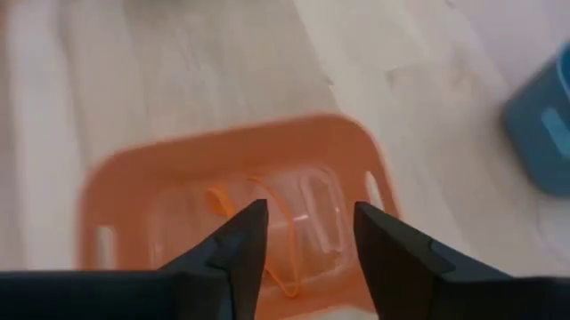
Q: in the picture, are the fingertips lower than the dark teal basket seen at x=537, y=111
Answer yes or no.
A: Yes
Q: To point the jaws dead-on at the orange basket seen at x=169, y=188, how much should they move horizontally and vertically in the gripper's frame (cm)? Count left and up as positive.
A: (8.9, -2.9)
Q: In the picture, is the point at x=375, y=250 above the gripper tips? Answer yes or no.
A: No
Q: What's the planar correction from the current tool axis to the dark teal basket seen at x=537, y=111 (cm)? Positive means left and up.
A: (-15.2, 2.1)
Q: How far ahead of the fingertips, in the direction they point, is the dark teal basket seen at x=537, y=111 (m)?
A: 0.090
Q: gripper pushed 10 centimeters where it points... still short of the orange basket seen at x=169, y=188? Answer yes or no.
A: No
